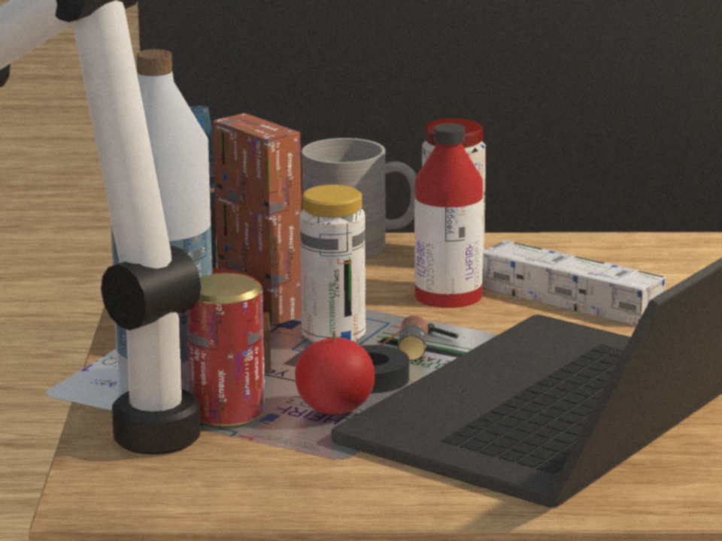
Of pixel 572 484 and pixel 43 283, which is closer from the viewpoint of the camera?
pixel 572 484

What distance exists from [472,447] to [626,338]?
0.288 metres

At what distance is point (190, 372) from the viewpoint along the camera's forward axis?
203.3 centimetres

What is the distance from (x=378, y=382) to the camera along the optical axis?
210.0 cm

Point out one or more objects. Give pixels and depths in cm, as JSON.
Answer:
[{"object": "box", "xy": [569, 281], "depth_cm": 228.4}]

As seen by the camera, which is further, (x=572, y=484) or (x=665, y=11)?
(x=665, y=11)

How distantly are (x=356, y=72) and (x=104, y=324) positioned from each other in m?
0.585

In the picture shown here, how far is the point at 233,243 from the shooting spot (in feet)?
7.466

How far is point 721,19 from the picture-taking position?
2.689 m

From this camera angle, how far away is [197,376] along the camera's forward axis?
2024 mm

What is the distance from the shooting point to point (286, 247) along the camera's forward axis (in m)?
2.244

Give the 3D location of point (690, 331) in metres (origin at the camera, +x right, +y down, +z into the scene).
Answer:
(0.265, 0.049, 1.883)

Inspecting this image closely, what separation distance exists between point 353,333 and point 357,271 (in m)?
0.061

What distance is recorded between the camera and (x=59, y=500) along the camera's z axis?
190.4cm

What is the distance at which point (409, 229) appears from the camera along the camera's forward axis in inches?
109.64

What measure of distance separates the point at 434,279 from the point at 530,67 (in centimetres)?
50.0

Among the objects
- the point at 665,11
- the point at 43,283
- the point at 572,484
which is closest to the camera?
the point at 572,484

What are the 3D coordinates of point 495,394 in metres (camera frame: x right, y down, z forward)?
(0.119, 0.109, 2.070)
